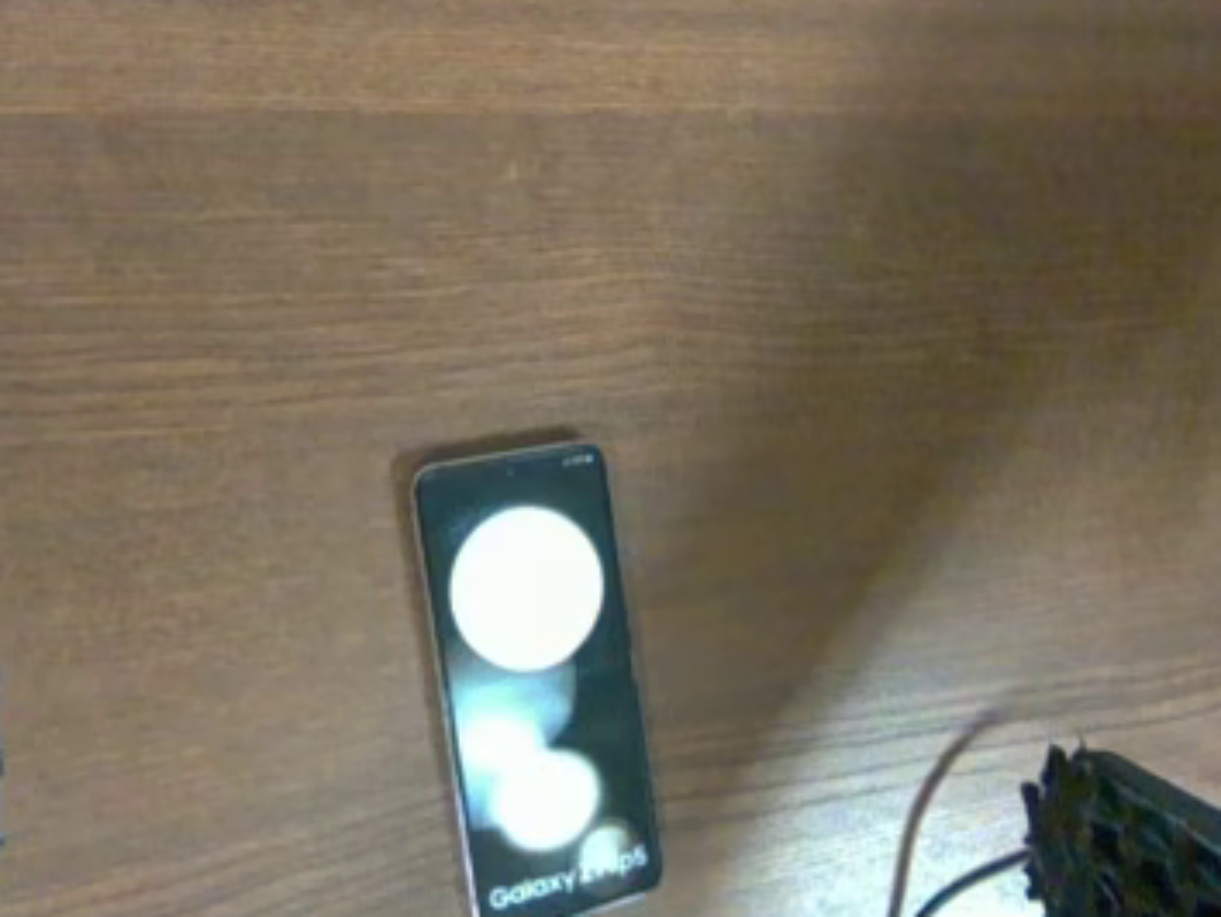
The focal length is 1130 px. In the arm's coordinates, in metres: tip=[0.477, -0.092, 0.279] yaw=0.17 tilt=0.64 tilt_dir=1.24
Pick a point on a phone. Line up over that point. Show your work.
Phone: at (529, 622)
Spot straight below the gripper: (240, 585)
Gap right in the image ≈ 0.097 m
Gap up in the image ≈ -0.014 m
Image right, in the arm's axes = (cos(yaw), sin(yaw)) = (cos(0.17), sin(0.17)) = (0.986, 0.169)
Image up, in the arm's axes = (-sin(yaw), cos(yaw)) = (-0.169, 0.986)
Move = gap right · image right + gap up · image up = 0.097 · (0.986, 0.169) + (-0.014) · (-0.169, 0.986) = (0.098, 0.003) m
New position = tip + move = (0.477, -0.092) + (0.098, 0.003) = (0.575, -0.089) m
Length of the move = √(0.098² + 0.003²) = 0.098 m
Lined up before moving (within 0.02 m)? 0.098 ≥ 0.02, so no
